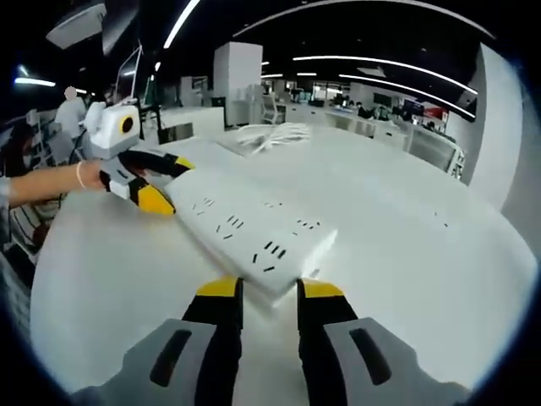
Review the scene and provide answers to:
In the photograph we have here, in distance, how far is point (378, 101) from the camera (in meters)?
3.71

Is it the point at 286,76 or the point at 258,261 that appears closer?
the point at 258,261

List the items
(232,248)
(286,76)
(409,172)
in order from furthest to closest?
(286,76) → (409,172) → (232,248)

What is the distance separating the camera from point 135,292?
0.11m

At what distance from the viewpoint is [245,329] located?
10.2cm

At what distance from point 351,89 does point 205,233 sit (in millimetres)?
5562

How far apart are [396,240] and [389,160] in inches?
16.66

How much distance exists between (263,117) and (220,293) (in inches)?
141.59

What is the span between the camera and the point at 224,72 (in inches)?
138.64

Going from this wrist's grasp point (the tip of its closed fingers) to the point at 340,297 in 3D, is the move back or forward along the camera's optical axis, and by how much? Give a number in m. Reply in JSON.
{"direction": "back", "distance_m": 0.048}

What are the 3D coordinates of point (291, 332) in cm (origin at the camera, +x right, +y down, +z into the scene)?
(1.5, 9.1, 10.1)

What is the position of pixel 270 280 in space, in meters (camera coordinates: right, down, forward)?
(0.001, 0.056, 0.121)

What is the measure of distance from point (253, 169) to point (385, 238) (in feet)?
0.81

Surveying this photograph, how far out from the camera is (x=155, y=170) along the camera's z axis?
9.24 inches

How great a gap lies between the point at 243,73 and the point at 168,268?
482.4 cm

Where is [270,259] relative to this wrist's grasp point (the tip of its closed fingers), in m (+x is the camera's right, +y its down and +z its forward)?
(-0.010, -0.013, 0.002)

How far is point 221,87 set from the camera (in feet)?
12.40

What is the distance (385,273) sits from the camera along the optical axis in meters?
0.14

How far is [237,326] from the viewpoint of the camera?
2.44 inches

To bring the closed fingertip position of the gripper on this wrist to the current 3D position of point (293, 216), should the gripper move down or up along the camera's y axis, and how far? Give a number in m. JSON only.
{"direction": "up", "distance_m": 0.043}

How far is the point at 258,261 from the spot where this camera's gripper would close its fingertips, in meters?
0.02

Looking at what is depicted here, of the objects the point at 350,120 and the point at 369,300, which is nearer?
the point at 369,300

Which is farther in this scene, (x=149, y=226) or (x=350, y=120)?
(x=350, y=120)

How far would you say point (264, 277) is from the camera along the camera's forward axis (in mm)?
123

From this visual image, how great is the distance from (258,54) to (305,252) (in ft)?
16.93

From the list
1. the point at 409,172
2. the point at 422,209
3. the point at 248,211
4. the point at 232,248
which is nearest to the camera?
the point at 232,248

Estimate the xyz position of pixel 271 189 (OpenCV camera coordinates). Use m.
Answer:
(0.004, -0.020, 0.267)
